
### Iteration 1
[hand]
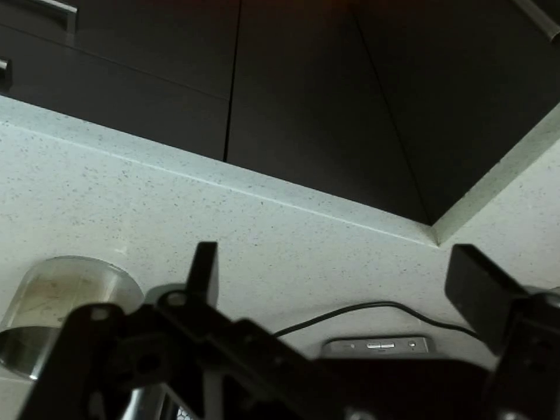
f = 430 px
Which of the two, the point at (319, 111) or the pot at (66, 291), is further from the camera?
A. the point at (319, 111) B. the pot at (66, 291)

A. the point at (319, 111)

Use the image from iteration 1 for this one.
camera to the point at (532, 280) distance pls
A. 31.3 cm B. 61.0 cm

B. 61.0 cm


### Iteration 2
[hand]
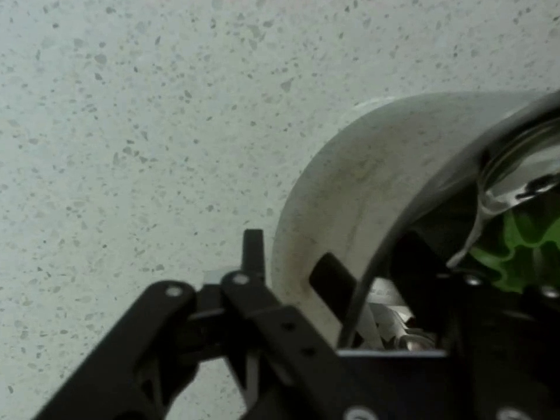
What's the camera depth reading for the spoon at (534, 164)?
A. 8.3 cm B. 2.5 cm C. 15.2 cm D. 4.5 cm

C. 15.2 cm

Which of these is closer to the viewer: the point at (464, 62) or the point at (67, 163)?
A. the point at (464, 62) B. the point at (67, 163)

B. the point at (67, 163)

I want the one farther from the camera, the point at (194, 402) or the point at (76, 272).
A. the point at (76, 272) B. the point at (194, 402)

B. the point at (194, 402)

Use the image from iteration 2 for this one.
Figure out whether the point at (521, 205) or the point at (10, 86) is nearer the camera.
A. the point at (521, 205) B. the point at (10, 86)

B. the point at (10, 86)

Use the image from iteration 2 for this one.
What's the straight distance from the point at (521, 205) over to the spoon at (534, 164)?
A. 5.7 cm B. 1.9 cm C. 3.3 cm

A. 5.7 cm


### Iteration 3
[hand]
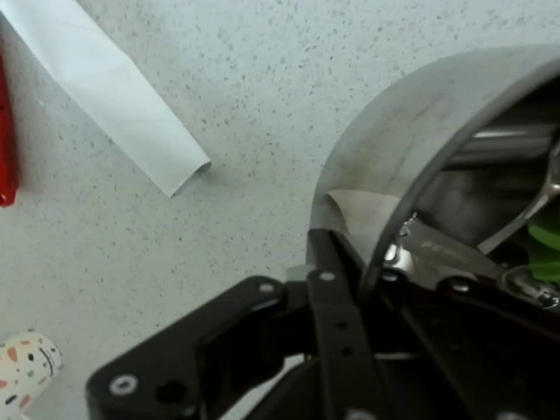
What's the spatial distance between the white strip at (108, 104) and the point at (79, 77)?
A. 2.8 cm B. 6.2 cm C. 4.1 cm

A. 2.8 cm

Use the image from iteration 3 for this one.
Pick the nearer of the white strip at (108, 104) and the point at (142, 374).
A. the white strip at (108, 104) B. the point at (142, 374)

B. the point at (142, 374)


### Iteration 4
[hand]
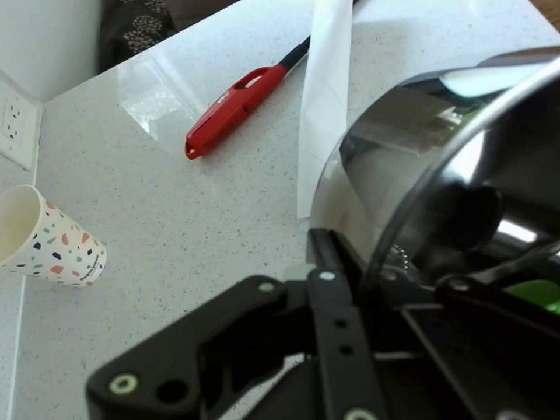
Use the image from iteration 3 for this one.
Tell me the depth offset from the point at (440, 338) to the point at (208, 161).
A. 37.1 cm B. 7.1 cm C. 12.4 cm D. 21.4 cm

D. 21.4 cm

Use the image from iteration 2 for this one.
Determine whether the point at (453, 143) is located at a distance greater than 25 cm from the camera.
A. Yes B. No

B. No

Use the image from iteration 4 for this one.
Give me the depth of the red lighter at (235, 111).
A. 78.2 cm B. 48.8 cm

B. 48.8 cm

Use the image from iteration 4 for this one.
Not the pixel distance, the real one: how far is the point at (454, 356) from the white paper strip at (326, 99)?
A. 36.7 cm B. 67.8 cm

A. 36.7 cm

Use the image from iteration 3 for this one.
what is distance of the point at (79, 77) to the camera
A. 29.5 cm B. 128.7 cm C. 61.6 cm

A. 29.5 cm

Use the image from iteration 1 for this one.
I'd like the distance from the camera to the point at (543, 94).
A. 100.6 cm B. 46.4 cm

B. 46.4 cm

